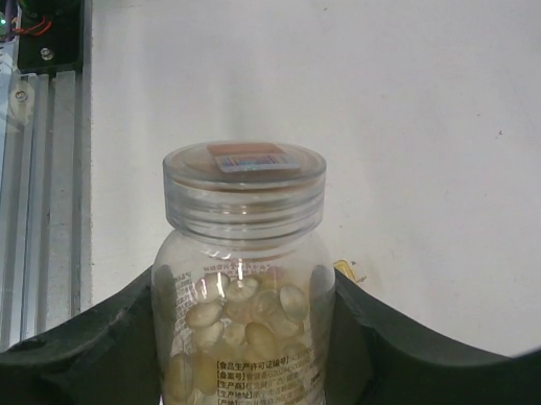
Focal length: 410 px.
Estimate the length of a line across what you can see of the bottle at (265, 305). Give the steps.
Actual span ≈ 4.8 cm
Edge pixels: (153, 305), (332, 305)
Span in pixels = 332 - 153 = 179 px
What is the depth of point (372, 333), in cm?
8.3
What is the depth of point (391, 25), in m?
0.459
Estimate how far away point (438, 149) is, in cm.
39.8
